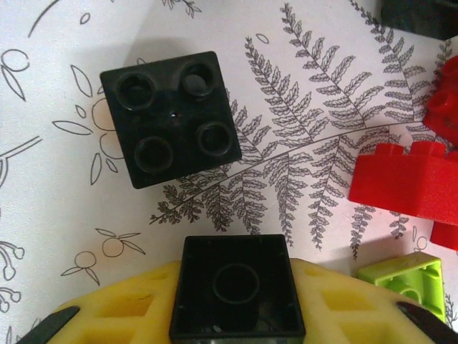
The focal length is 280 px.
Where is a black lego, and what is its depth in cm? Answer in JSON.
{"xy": [169, 104], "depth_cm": 7.4}
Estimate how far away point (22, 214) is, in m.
0.084
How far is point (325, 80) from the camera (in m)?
0.107
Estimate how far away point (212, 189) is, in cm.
9.8
